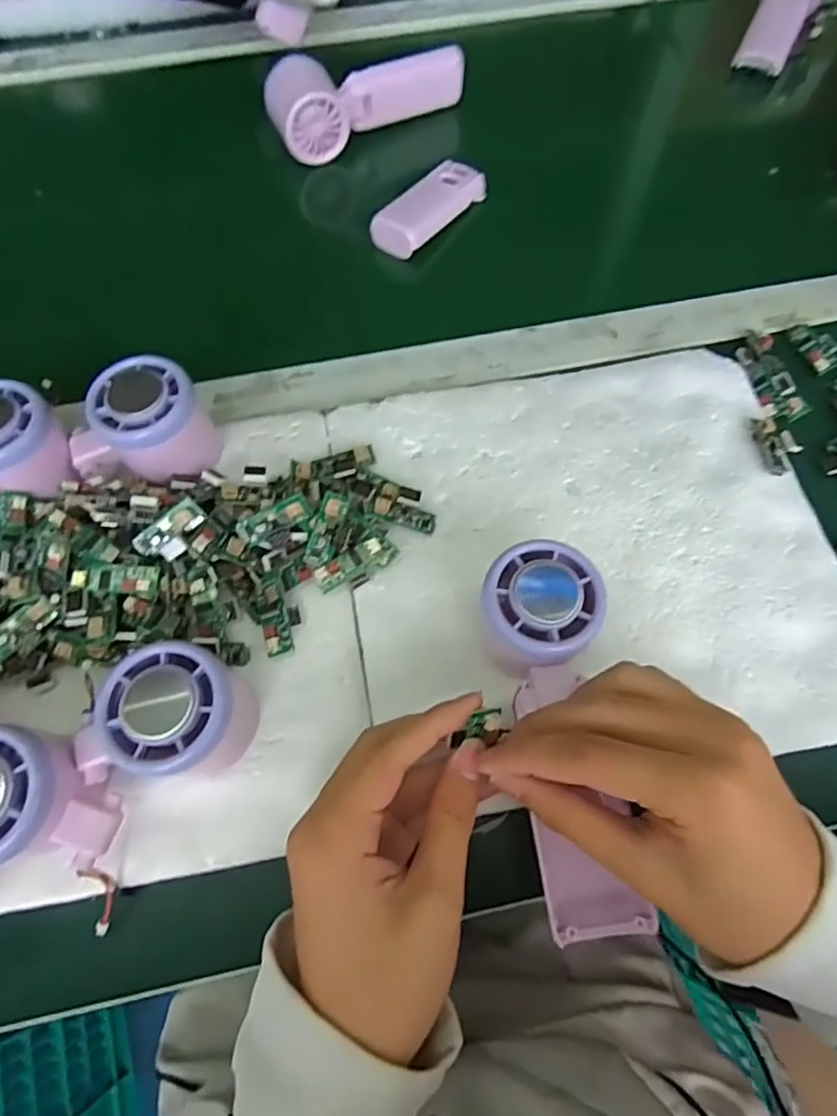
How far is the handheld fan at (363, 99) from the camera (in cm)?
49.3
